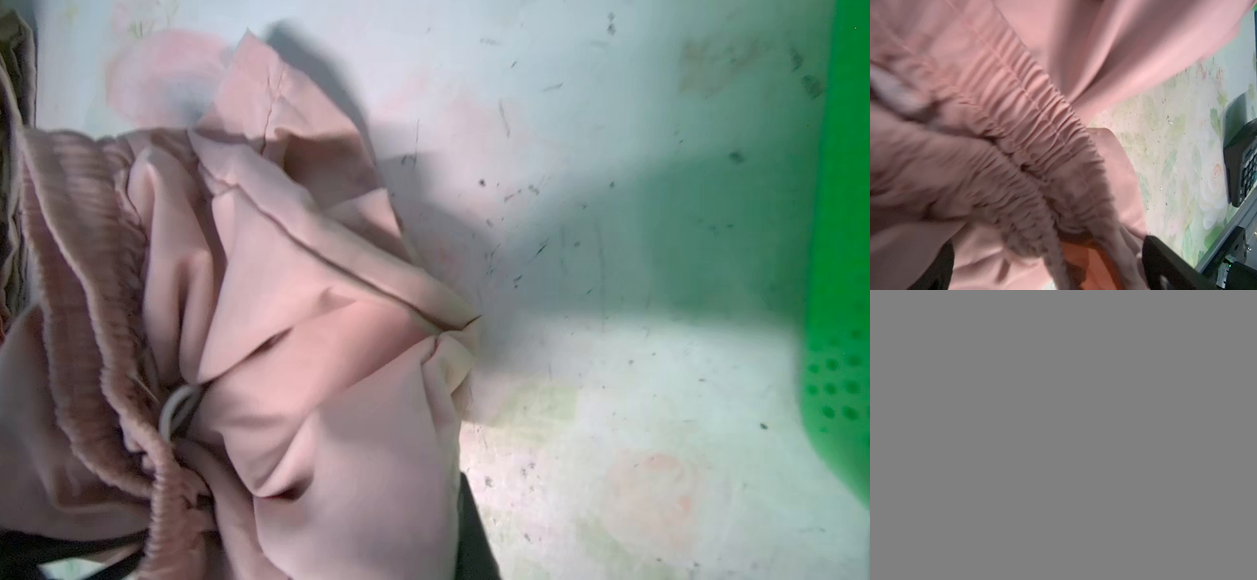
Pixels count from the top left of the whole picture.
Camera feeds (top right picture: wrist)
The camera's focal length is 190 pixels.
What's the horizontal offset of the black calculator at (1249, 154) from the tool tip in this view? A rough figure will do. 34cm right
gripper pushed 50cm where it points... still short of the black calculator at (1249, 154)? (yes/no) no
